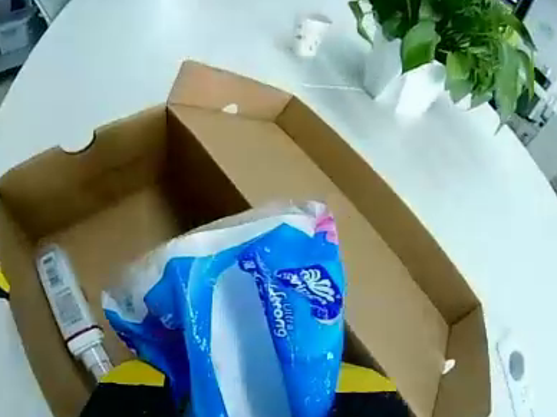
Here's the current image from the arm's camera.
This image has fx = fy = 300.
**Looking at this photo, is the spot at (329, 113) or the spot at (69, 128) farther from where the picture was taken? Answer in a sentence.**
From the camera's viewpoint, the farther of the spot at (329, 113) and the spot at (69, 128) is the spot at (329, 113).

**camera to the spot at (326, 126) distance pls
Use millimetres. Answer in a sentence.**
Measured from the camera, the spot at (326, 126) is 308 mm away.

**What distance is the spot at (438, 257) from the camera at? Use millimetres. Answer in a sentence.**
From where the picture was taken, the spot at (438, 257) is about 258 mm away.

**does the spot at (154, 219) exceed 100 mm in distance from the camera
(Y/N)**
Y

**I need the actual distance from the spot at (9, 78) to the spot at (329, 113), not the on-screen one. Use millimetres. Answer in a sentence.**
The segment joining the spot at (9, 78) and the spot at (329, 113) has a length of 2365 mm.

**From the camera, how far is the spot at (207, 244)? Use millimetres. Answer in a sentence.**
The range from the camera to the spot at (207, 244) is 90 mm.

**distance from camera to the spot at (9, 78)? Use millimetres. Answer in a sentence.**
Relative to the camera, the spot at (9, 78) sits at a depth of 1393 mm.

**Calculate the distance from the spot at (154, 219) to the spot at (326, 126). Use millimetres. Answer in a sentence.**
The actual distance between the spot at (154, 219) and the spot at (326, 126) is close to 195 mm.

